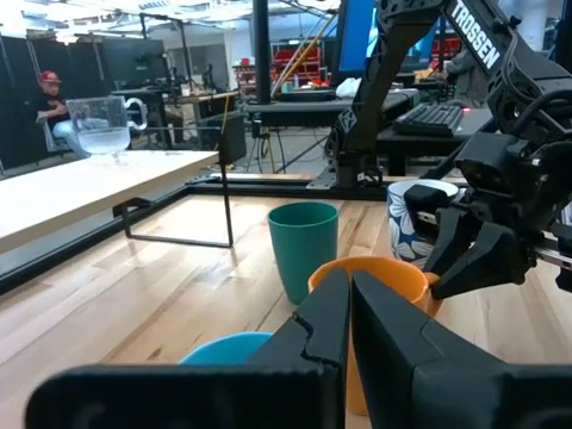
Depth-wise, the point at x=327, y=346 or the point at x=434, y=215: which comes first?
The point at x=327, y=346.

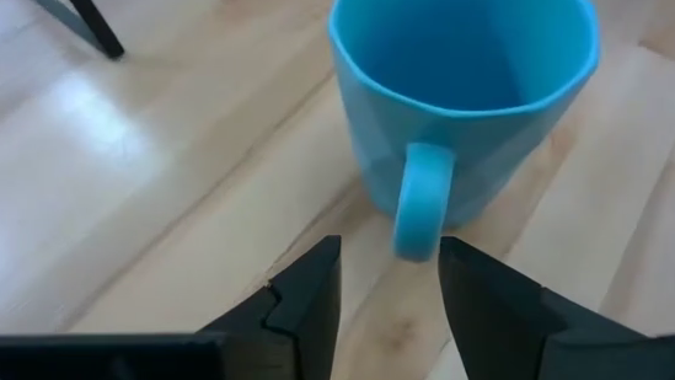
Depth-wise, the point at x=418, y=298 or the point at x=294, y=327: which comes first?
The point at x=294, y=327.

